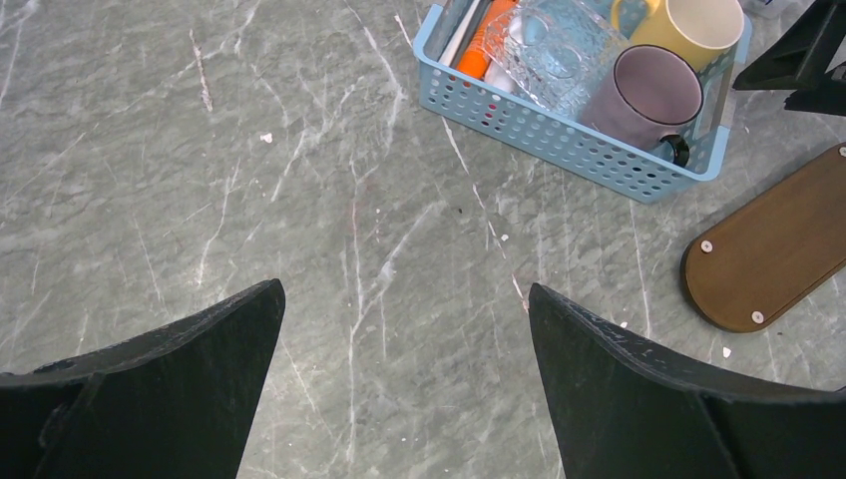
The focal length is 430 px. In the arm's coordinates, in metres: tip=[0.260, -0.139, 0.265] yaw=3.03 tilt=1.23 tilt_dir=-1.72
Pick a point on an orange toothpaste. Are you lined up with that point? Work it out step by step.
Orange toothpaste: at (477, 55)
Going straight down, the gripper lands at: (382, 354)
Offset right in the picture ≈ 0.084 m
Offset up in the picture ≈ 0.299 m
Picture right, in the arm's axes = (cos(yaw), sin(yaw)) = (cos(3.03), sin(3.03)) = (-0.994, 0.111)
Picture up, in the arm's axes = (-sin(yaw), cos(yaw)) = (-0.111, -0.994)
Move = offset right × picture right + offset up × picture up = 0.084 × (-0.994, 0.111) + 0.299 × (-0.111, -0.994) = (-0.117, -0.288) m
Target = tip + move = (0.260, -0.139) + (-0.117, -0.288) = (0.143, -0.427) m
Length of the move = √((-0.117)² + (-0.288)²) = 0.311 m
Lined up (within 0.02 m)? 0.311 ≥ 0.02, so no
